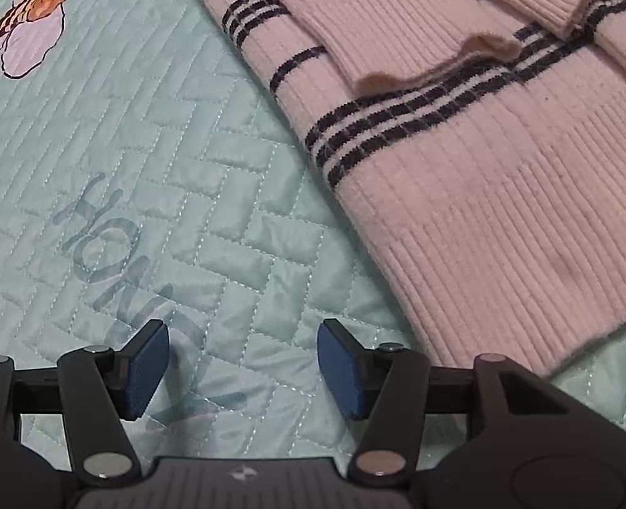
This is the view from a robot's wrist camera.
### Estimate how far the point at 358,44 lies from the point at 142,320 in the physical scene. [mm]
134 mm

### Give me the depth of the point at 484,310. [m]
0.131 m

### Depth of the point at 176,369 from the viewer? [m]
0.161 m

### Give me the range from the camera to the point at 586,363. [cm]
13.4 cm

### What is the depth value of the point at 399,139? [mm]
149 mm

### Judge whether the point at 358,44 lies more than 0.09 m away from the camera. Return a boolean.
true

